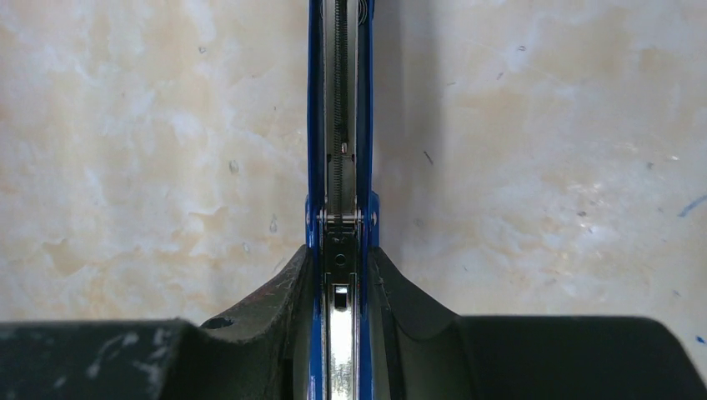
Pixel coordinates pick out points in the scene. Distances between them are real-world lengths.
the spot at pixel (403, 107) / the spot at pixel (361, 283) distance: 7.9 cm
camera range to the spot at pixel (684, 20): 12.2 cm
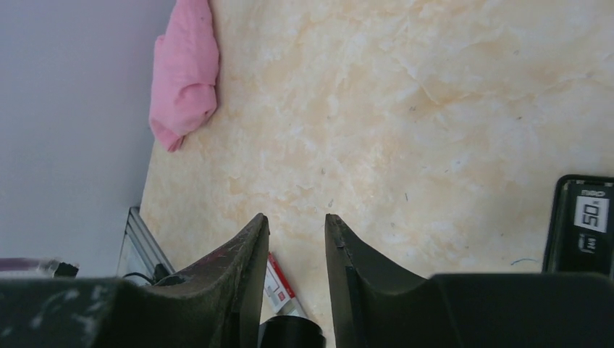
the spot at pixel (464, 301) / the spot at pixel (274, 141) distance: 39.9 cm
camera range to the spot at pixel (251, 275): 10.8 cm
